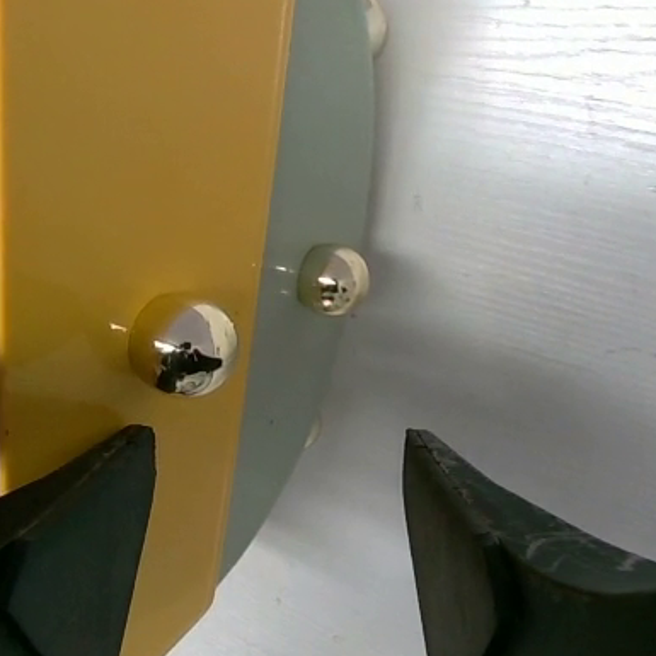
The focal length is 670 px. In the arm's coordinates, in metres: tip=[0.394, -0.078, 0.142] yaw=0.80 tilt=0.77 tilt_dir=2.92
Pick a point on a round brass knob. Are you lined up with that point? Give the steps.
Round brass knob: pixel (181, 336)
Going straight down, the gripper lands at: (435, 338)
Gap right in the image ≈ -0.013 m
Gap up in the image ≈ 0.025 m
Image right, in the arm's axes = (cos(yaw), sin(yaw)) = (cos(0.80), sin(0.80)) = (0.697, 0.717)
Image up, in the arm's axes = (-sin(yaw), cos(yaw)) = (-0.717, 0.697)
Move = gap right × image right + gap up × image up = -0.013 × (0.697, 0.717) + 0.025 × (-0.717, 0.697) = (-0.027, 0.008) m
New position = tip + move = (0.394, -0.078) + (-0.027, 0.008) = (0.367, -0.070) m
Length of the move = √((-0.027)² + 0.008²) = 0.028 m
Lined up (within 0.02 m)? 0.028 ≥ 0.02, so no
